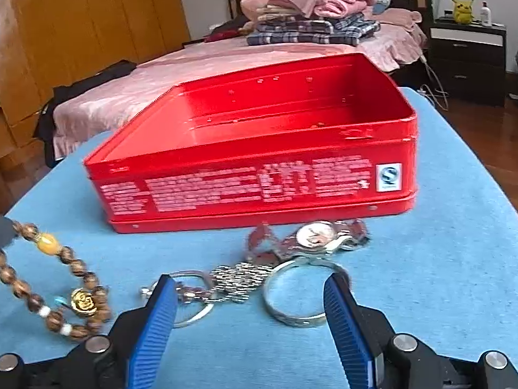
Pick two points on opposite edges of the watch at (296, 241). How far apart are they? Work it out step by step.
True size ≈ 7.4 cm
Edge pixels: (247, 244), (369, 238)
Apparent size = sqrt((369 - 247)^2 + (244 - 238)^2) = 122 px
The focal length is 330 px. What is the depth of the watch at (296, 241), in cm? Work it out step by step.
Depth = focal length * true size / apparent size = 330 * 7.4 / 122 = 20.0 cm
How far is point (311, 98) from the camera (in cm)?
39.6
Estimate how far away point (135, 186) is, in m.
0.231
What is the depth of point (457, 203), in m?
0.201
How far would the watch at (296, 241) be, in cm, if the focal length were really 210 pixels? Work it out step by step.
Depth = focal length * true size / apparent size = 210 * 7.4 / 122 = 12.7 cm
